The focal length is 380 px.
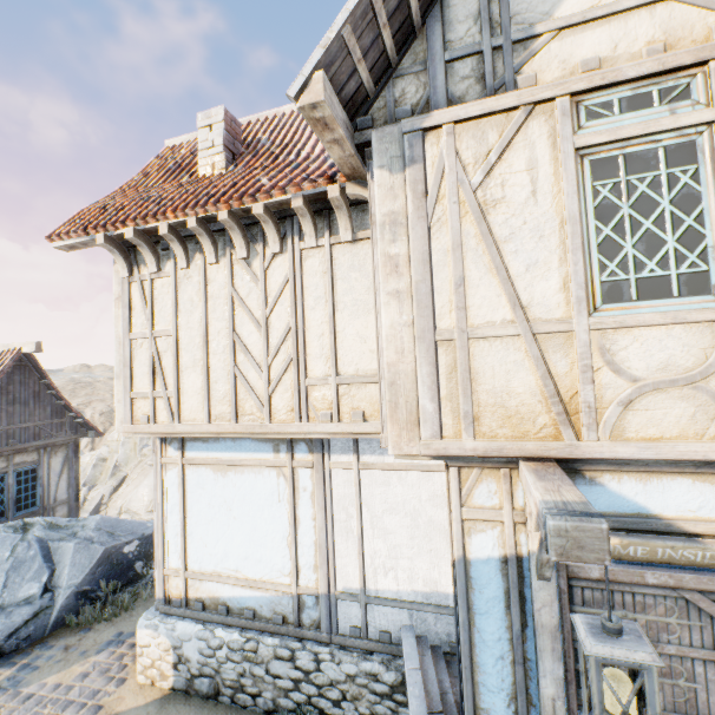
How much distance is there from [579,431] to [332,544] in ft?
12.4

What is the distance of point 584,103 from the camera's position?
300cm

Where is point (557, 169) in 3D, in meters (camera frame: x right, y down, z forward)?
(1.62, -1.52, 3.05)

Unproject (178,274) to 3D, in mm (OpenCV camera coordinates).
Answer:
(-2667, -1243, 5591)

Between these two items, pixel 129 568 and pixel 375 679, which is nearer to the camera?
pixel 375 679

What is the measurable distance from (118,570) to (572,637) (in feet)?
31.5

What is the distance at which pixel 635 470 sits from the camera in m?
2.97

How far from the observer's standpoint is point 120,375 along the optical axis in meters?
5.92

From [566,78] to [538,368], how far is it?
2.33m

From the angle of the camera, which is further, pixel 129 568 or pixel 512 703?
pixel 129 568

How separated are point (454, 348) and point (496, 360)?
347 mm

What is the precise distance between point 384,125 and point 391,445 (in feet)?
10.0

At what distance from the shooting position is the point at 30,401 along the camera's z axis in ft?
36.8

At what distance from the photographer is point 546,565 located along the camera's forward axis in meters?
2.85

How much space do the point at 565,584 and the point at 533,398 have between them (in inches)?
59.7

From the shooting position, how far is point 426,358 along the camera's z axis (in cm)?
328

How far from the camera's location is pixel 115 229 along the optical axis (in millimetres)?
5401

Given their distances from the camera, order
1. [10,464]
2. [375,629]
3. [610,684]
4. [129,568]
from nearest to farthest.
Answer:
[610,684] → [375,629] → [129,568] → [10,464]

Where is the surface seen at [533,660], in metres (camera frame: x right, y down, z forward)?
(1.47, 2.52, 3.19)

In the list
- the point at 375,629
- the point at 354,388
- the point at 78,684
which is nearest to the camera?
the point at 354,388

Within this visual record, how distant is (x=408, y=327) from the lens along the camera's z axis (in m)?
3.37

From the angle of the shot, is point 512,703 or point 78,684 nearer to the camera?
point 512,703

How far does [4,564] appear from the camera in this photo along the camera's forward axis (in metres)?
7.93
